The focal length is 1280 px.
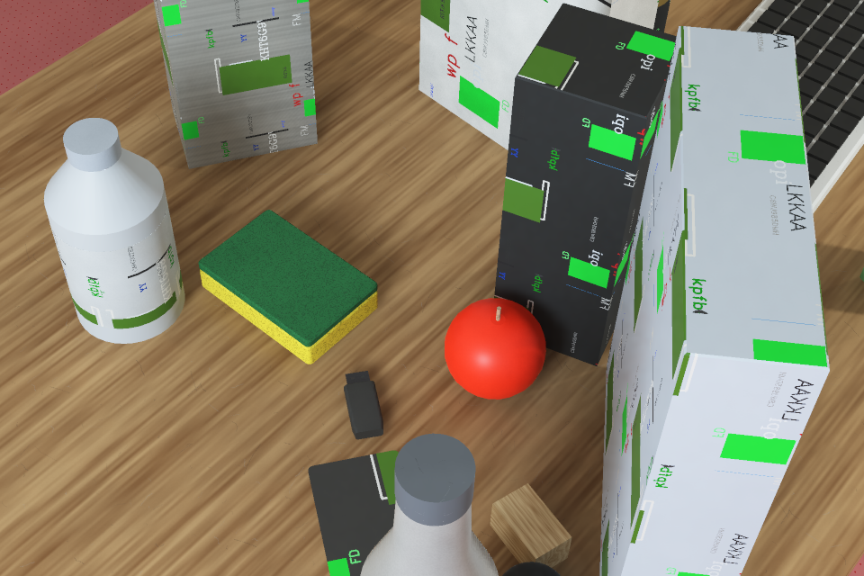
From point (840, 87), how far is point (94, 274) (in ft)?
1.816

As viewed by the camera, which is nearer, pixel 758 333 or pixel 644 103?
pixel 758 333

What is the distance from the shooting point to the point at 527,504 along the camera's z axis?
2.313 feet

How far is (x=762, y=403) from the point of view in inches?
19.18

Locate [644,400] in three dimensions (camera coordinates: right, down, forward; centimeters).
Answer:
(9.6, 5.1, 57.7)

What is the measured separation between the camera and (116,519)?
0.719 metres

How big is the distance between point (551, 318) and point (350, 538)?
18.2 centimetres

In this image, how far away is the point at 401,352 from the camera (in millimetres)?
800

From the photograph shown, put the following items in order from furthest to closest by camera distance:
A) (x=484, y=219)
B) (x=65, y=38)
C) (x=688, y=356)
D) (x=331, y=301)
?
(x=65, y=38) → (x=484, y=219) → (x=331, y=301) → (x=688, y=356)

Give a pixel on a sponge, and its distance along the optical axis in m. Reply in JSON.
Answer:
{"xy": [289, 285], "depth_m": 0.801}

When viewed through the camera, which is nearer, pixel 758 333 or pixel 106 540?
pixel 758 333

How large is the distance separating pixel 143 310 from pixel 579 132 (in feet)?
0.960

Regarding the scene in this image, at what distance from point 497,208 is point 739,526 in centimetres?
37.3

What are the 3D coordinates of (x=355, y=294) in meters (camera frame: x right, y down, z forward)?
(-0.048, 0.004, 0.797)

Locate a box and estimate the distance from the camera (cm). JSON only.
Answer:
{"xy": [579, 173], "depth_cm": 68.5}

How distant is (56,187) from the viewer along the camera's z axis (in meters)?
0.729

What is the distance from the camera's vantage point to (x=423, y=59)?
3.060 ft

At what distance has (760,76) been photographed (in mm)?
571

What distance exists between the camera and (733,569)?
22.99 inches
